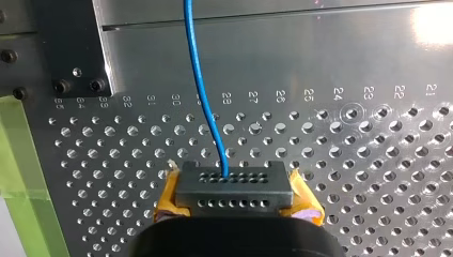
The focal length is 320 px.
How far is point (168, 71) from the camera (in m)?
0.241
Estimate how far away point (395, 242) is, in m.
0.264
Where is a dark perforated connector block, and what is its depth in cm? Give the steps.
Pixel: (253, 193)
Endpoints: (176, 189), (291, 189)
Span in pixels = 291 - 176 = 115 px
True span ~ 4.0 cm
Depth = focal length * true span / span in pixels = 320 * 4.0 / 115 = 11.1 cm
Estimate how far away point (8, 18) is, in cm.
24.4
